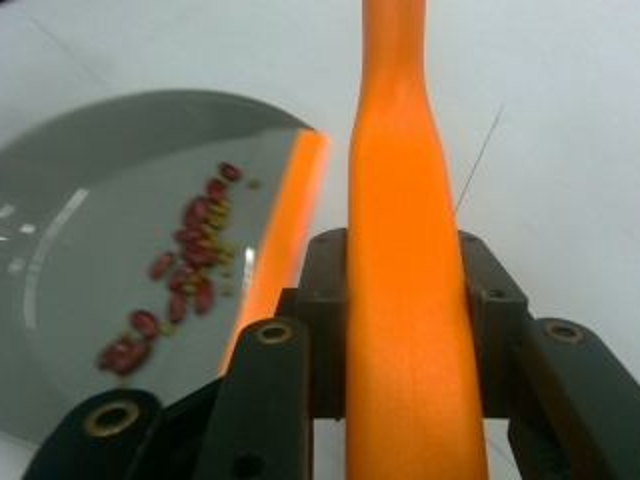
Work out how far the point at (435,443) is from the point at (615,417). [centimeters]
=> The distance is about 2.6 centimeters.
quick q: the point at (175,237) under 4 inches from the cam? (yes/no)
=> No
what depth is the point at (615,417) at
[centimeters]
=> Approximately 5.0 centimeters.
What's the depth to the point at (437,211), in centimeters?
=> It's about 9.1 centimeters away.
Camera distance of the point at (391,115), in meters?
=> Depth: 0.116 meters.
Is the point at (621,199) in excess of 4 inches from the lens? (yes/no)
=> Yes
